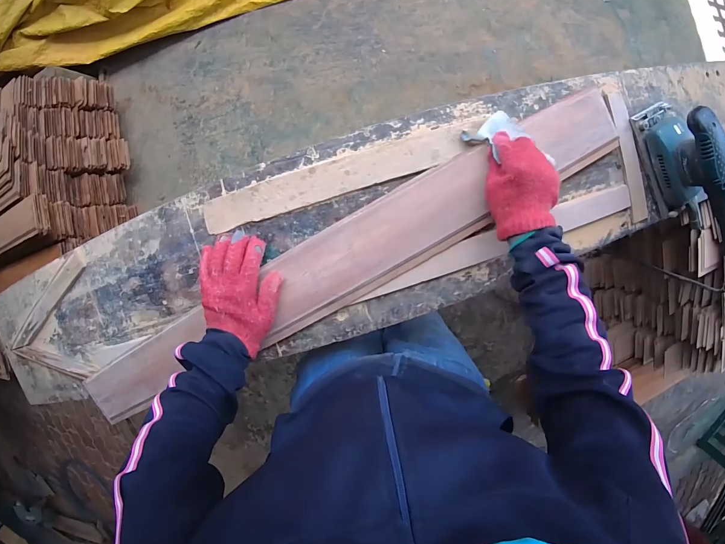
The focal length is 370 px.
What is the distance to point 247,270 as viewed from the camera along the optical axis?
460 millimetres

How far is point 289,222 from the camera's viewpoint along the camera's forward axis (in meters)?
0.490

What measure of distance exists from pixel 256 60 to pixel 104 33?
0.696 m

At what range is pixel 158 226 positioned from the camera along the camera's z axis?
19.36 inches

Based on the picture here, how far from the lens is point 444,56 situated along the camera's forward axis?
108.0 cm

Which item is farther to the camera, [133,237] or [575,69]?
[575,69]

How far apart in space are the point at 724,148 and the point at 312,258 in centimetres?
61.0

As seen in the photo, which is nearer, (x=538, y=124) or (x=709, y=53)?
(x=538, y=124)

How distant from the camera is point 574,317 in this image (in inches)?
13.94

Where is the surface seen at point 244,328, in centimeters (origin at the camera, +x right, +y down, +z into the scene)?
(-15.0, 7.3, 45.5)

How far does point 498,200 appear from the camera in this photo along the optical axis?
1.340 ft

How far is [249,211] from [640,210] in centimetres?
60.3

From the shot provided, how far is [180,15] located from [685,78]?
146.3 cm

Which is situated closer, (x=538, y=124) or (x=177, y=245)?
(x=538, y=124)

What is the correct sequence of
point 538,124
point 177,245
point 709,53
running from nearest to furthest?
point 538,124 → point 177,245 → point 709,53

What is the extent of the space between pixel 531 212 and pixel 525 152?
0.074m

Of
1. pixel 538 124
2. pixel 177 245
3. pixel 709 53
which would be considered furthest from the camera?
pixel 709 53

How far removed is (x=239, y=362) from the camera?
1.447 ft

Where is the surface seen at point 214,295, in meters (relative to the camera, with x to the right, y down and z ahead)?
(-0.190, 0.033, 0.452)

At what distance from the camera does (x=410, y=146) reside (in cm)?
46.1

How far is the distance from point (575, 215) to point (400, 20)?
976 millimetres

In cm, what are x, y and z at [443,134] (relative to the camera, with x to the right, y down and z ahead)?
(10.5, -18.0, 45.6)

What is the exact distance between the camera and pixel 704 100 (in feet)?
1.395
